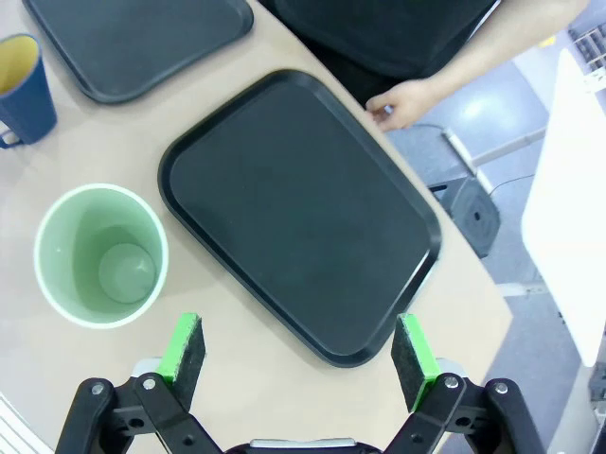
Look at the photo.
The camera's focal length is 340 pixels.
Does the camera see the tumbler located at (102, 253) at a greater distance than the trays located at (322, 161)? Return a boolean.
False

Next: depth of the surface at (436, 83) minus depth of the surface at (237, 414). Give it in inches.
5.4 inches

Let me check the distance from the tumbler located at (102, 253) to the trays located at (322, 161). Give it in inches.
11.2 inches

How far is the surface at (201, 183) from me, looking through this camera? Give it in inches.
14.5 inches

